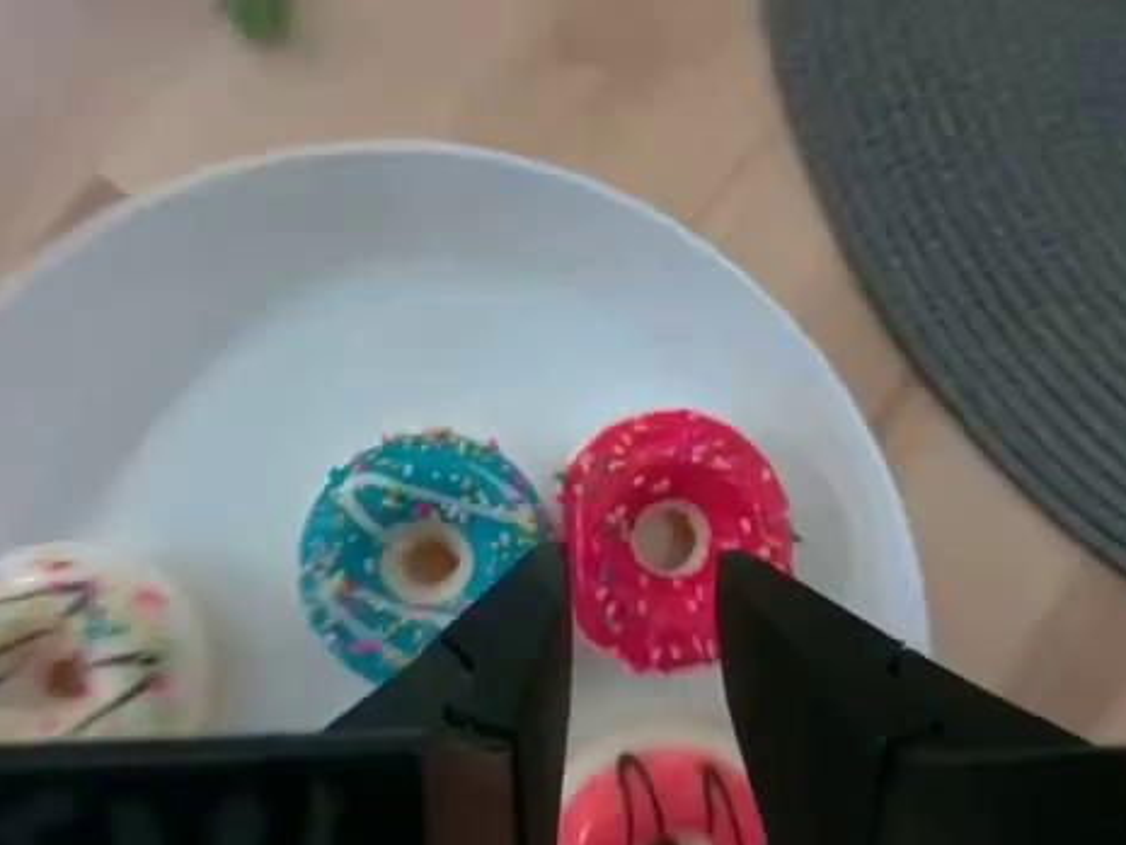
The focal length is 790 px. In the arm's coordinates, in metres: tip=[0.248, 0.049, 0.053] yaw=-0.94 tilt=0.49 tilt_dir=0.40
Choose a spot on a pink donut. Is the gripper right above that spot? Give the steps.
Pink donut: at (669, 468)
Going straight down, the gripper lands at: (610, 569)
Gap right in the picture: about 0.012 m
Gap up in the picture: about 0.020 m
Picture right, in the arm's axes = (cos(yaw), sin(yaw)) = (cos(-0.94), sin(-0.94)) = (0.590, -0.808)
Picture up, in the arm's axes = (-sin(yaw), cos(yaw)) = (0.808, 0.590)
Move = gap right * picture right + gap up * picture up = 0.012 * (0.590, -0.808) + 0.020 * (0.808, 0.590) = (0.023, 0.002) m
New position = tip + move = (0.248, 0.049) + (0.023, 0.002) = (0.271, 0.051) m
Length of the move = sqrt(0.023^2 + 0.002^2) = 0.023 m
Lined up (within 0.02 m)? 0.023 >= 0.02, so no
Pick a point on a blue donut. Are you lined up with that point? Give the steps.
Blue donut: at (427, 492)
Going straight down, the gripper lands at: (610, 569)
Gap right in the picture: about -0.034 m
Gap up in the picture: about 0.014 m
Picture right, in the arm's axes = (cos(yaw), sin(yaw)) = (cos(-0.94), sin(-0.94)) = (0.590, -0.808)
Picture up, in the arm's axes = (-sin(yaw), cos(yaw)) = (0.808, 0.590)
Move = gap right * picture right + gap up * picture up = -0.034 * (0.590, -0.808) + 0.014 * (0.808, 0.590) = (-0.009, 0.036) m
New position = tip + move = (0.248, 0.049) + (-0.009, 0.036) = (0.239, 0.085) m
Length of the move = sqrt((-0.009)^2 + 0.036^2) = 0.037 m
Lined up (within 0.02 m)? 0.037 >= 0.02, so no
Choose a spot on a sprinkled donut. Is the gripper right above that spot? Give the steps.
Sprinkled donut: at (61, 654)
Going straight down, the gripper lands at: (610, 569)
Gap right in the picture: about -0.099 m
Gap up in the picture: about -0.015 m
Picture right, in the arm's axes = (cos(yaw), sin(yaw)) = (cos(-0.94), sin(-0.94)) = (0.590, -0.808)
Picture up, in the arm's axes = (-sin(yaw), cos(yaw)) = (0.808, 0.590)
Move = gap right * picture right + gap up * picture up = -0.099 * (0.590, -0.808) + (-0.015) * (0.808, 0.590) = (-0.071, 0.071) m
New position = tip + move = (0.248, 0.049) + (-0.071, 0.071) = (0.177, 0.120) m
Length of the move = sqrt((-0.071)^2 + 0.071^2) = 0.100 m
Lined up (within 0.02 m)? 0.100 >= 0.02, so no
